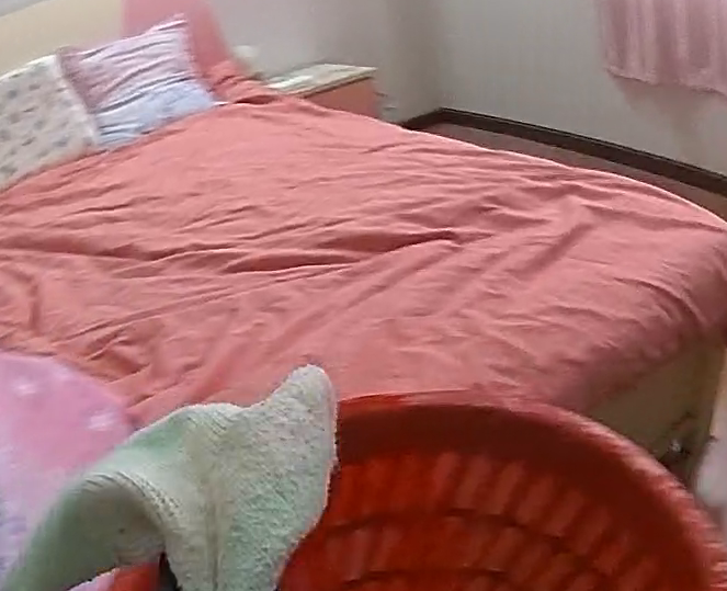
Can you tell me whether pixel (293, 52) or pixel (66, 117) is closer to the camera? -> pixel (66, 117)
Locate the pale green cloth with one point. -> (209, 507)
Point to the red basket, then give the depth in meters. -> (549, 529), 0.34 m
